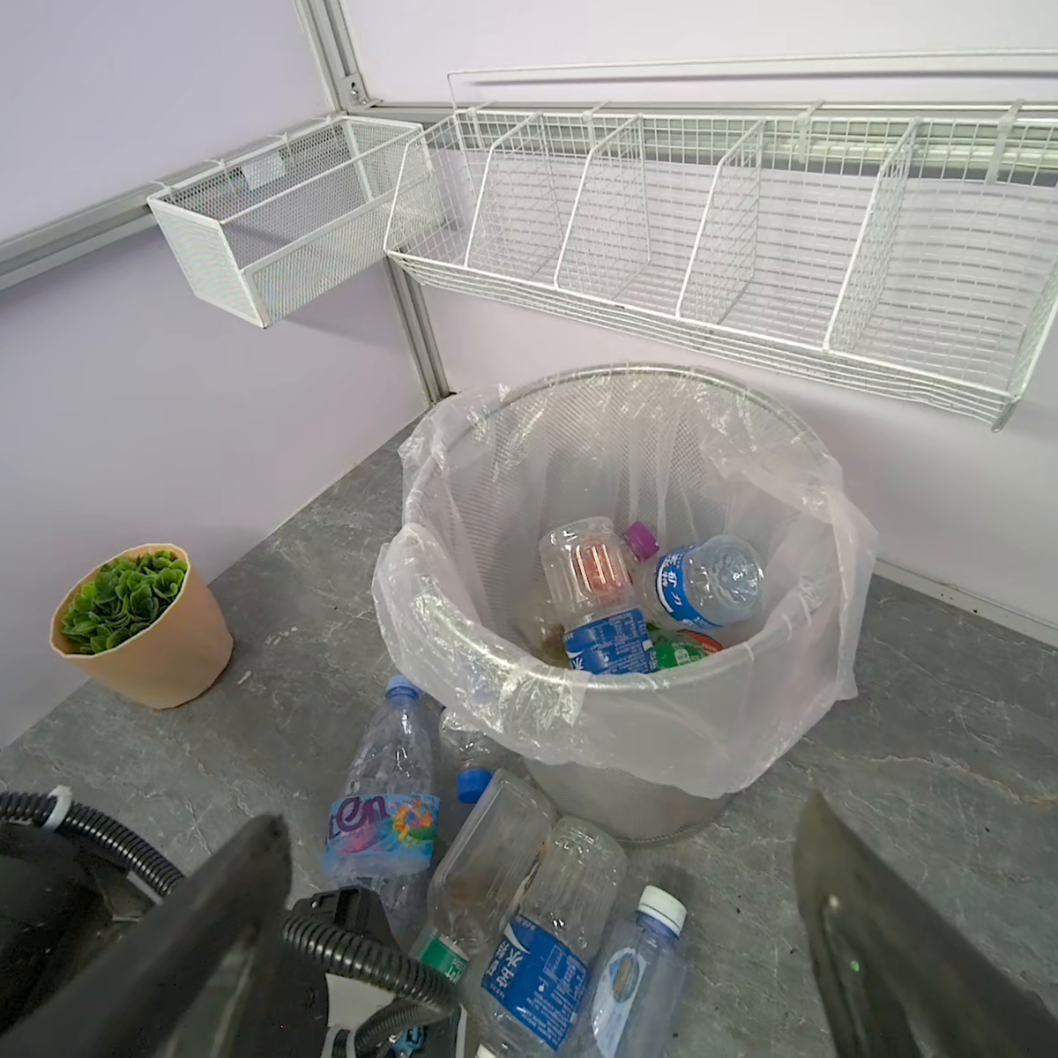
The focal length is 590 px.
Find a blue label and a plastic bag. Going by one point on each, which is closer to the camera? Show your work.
Blue label: pixel (534, 972), depth ≈ 39.2 cm
Plastic bag: pixel (634, 443), depth ≈ 47.9 cm
Compare the depths: 39.2 < 47.9
Closer to the camera: blue label
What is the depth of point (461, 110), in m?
0.633
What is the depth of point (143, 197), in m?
0.610
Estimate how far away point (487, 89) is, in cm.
62.2
